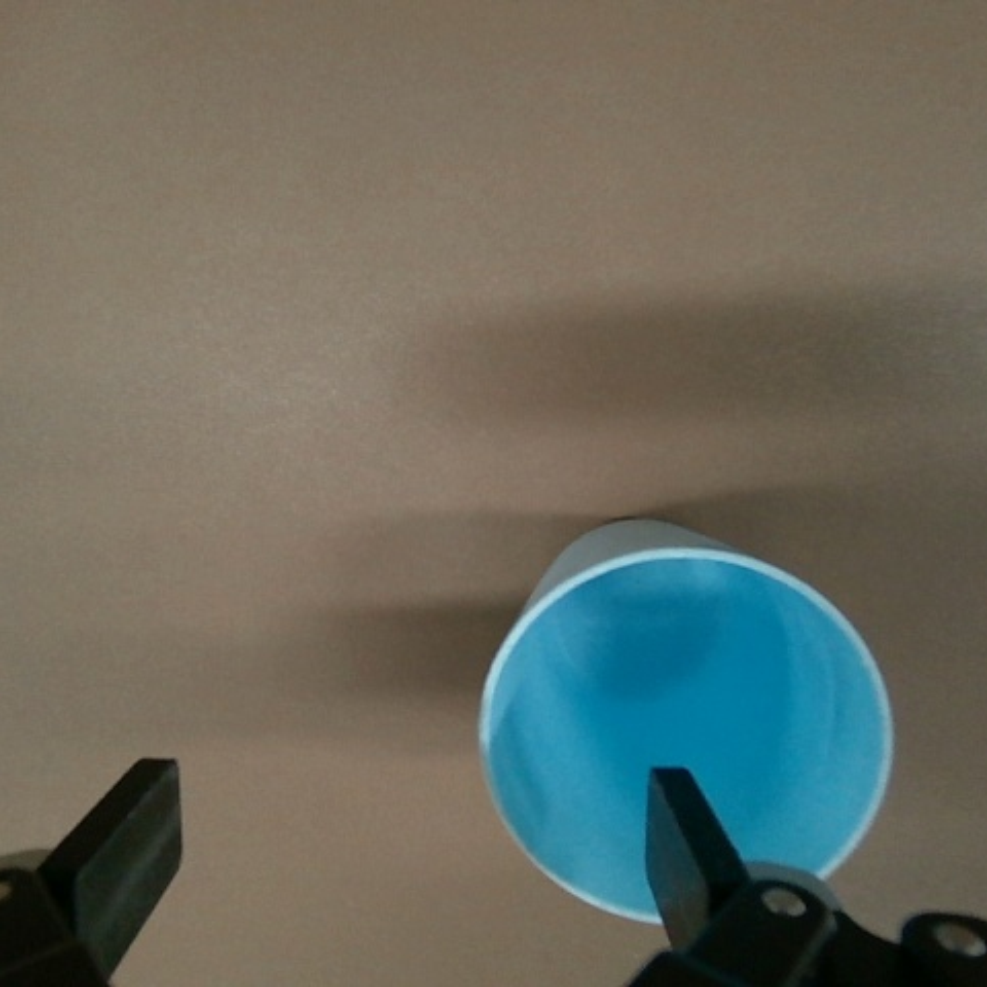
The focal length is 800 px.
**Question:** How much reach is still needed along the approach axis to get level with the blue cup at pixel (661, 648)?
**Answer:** around 7.0 cm

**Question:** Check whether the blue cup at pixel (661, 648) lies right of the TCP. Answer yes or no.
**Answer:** yes

